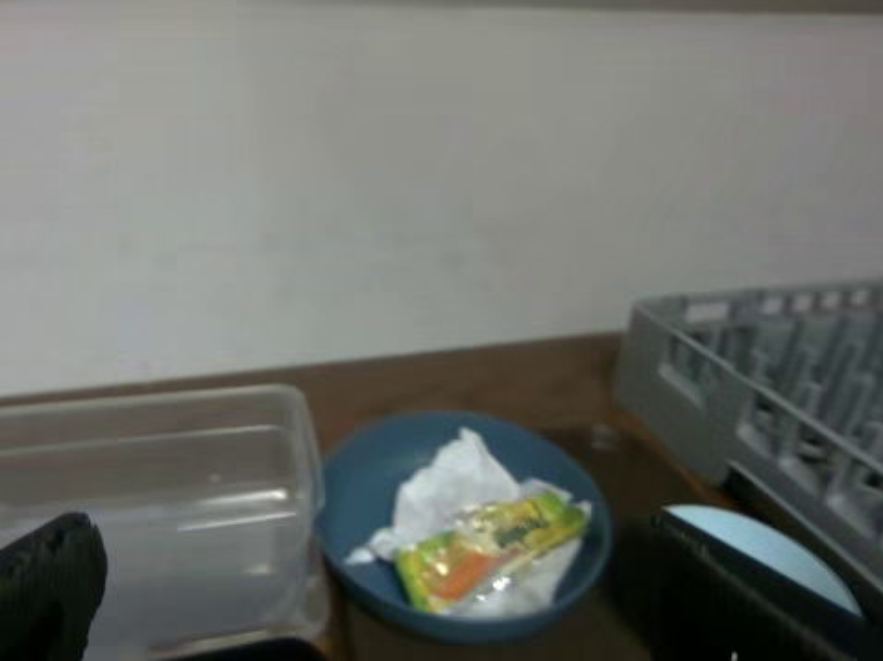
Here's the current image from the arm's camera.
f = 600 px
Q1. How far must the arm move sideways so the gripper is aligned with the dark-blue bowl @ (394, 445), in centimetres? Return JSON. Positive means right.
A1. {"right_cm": 2.9}

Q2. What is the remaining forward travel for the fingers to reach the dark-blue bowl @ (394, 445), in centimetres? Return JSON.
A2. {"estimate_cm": 33.0}

